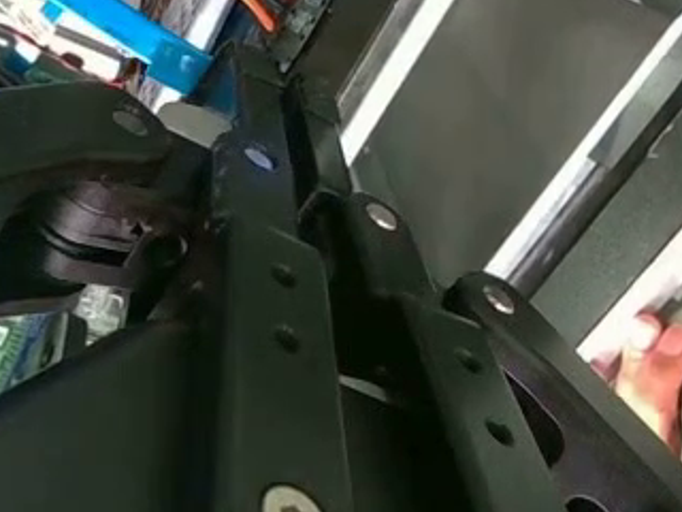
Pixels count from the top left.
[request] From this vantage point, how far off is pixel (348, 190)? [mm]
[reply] 130 mm
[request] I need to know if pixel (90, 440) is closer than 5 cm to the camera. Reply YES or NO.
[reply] NO
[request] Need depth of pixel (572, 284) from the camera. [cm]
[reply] 18.9 cm
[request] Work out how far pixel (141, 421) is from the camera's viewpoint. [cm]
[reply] 7.5 cm
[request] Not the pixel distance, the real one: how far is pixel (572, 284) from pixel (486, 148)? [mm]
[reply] 68 mm
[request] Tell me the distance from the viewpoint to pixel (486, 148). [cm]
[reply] 24.6 cm
